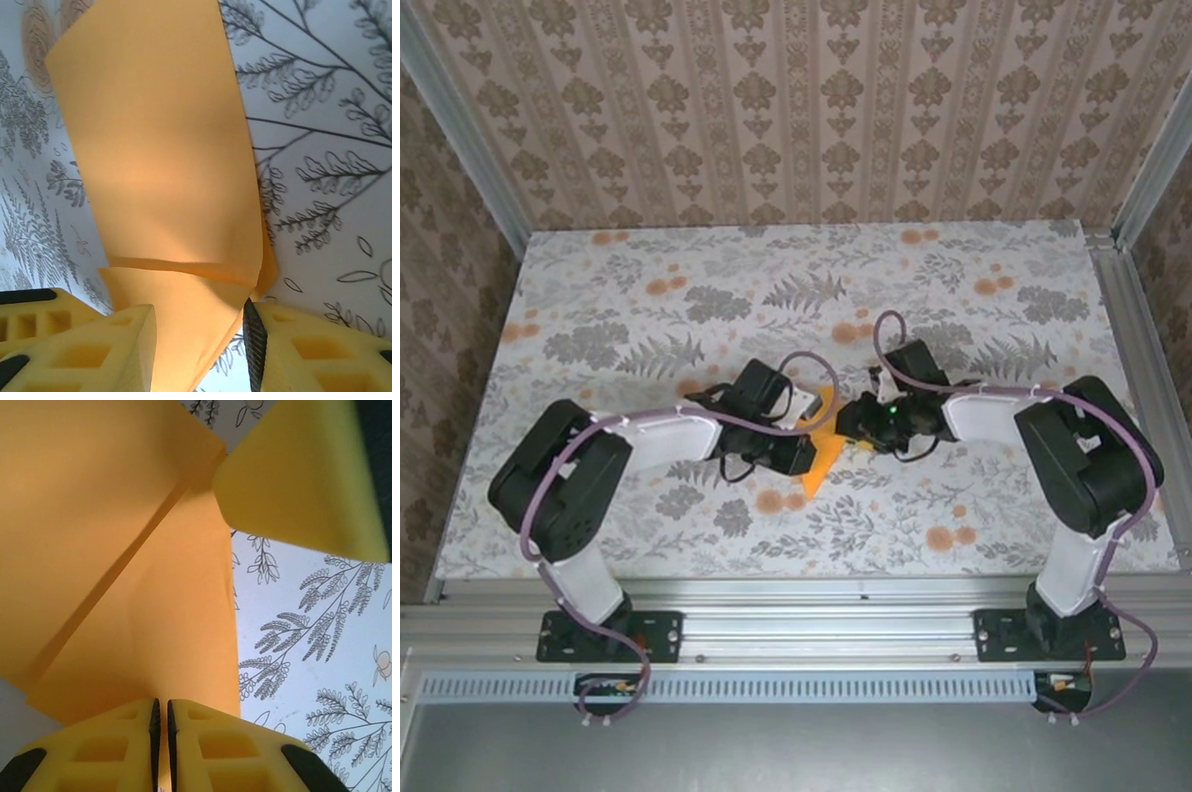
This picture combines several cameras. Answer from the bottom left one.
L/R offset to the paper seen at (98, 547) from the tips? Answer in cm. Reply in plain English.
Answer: 2.0 cm to the left to line up with the paper seen at (98, 547).
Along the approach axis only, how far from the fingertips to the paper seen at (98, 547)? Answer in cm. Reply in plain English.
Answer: Roughly 2.4 cm ahead of the tips.
